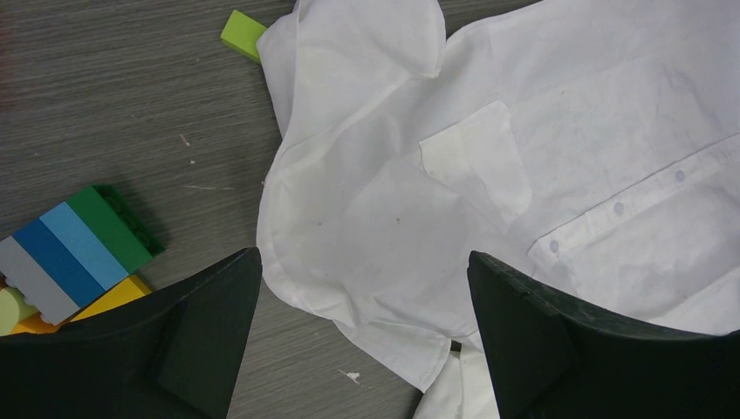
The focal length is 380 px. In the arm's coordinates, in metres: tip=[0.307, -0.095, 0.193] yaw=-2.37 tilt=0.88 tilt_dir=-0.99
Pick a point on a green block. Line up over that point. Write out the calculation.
Green block: at (243, 32)
Spot straight below the gripper: (320, 230)
Offset right in the image ~ -0.059 m
Offset up in the image ~ 0.153 m
Image right, in the arm's axes = (cos(yaw), sin(yaw)) = (cos(-2.37), sin(-2.37)) = (-0.717, -0.697)
Image up, in the arm's axes = (-sin(yaw), cos(yaw)) = (0.697, -0.717)
Move = offset right * image right + offset up * image up = -0.059 * (-0.717, -0.697) + 0.153 * (0.697, -0.717) = (0.149, -0.069) m
New position = tip + move = (0.307, -0.095) + (0.149, -0.069) = (0.456, -0.164) m
Length of the move = sqrt(0.149**2 + (-0.069)**2) = 0.164 m
Lined up before the move (within 0.02 m)? 0.164 >= 0.02, so no
